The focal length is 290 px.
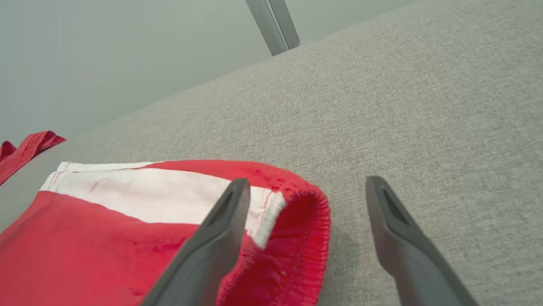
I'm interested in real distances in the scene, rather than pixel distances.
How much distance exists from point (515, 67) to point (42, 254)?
0.361m

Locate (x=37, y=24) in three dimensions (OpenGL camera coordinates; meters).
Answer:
(-0.513, 0.283, -0.676)

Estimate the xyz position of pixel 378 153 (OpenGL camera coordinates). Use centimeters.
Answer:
(6.3, -0.1, -16.8)

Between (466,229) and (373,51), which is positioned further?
(373,51)

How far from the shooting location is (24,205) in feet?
1.103

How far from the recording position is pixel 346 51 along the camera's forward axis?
282 millimetres

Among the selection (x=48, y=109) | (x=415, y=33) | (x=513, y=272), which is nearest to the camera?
(x=513, y=272)

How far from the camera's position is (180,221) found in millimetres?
174

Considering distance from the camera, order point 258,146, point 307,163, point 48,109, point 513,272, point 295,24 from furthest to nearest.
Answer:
point 48,109 → point 295,24 → point 258,146 → point 307,163 → point 513,272

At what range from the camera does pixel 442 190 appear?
0.445ft

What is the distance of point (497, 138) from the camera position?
0.142m

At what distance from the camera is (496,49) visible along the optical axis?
19.0 cm

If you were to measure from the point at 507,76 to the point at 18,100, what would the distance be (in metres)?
1.039

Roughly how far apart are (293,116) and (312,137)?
3.5 centimetres

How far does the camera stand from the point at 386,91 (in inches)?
8.11

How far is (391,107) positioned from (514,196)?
92mm

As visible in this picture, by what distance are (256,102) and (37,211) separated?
0.233 metres

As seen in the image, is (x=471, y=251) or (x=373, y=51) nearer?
(x=471, y=251)

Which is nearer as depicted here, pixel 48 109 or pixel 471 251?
pixel 471 251

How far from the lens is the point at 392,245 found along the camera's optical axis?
7.7 cm

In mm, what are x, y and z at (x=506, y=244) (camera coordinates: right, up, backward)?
(96, -37, -109)

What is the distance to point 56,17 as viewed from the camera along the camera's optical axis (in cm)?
66.5

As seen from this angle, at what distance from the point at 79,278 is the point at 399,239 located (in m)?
0.206
